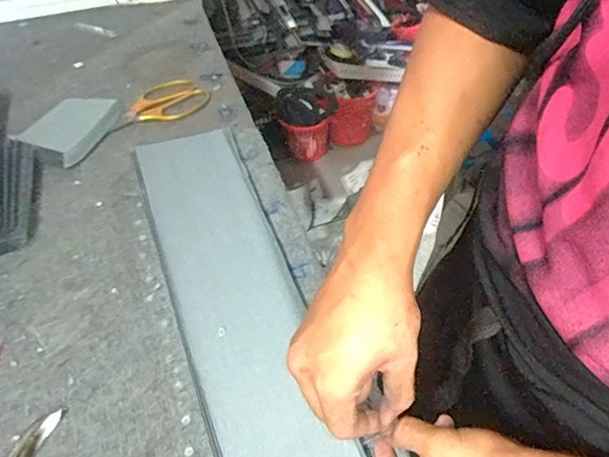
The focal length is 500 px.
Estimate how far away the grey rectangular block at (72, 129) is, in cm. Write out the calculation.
Opposite edges: (38, 156), (116, 99)
Actual size ≈ 12.4 cm
Size in pixels = sqrt((116 - 38)^2 + (156 - 99)^2) = 97 px
Distance = focal length * actual size / size in pixels = 500 * 12.4 / 97 = 63.9 cm
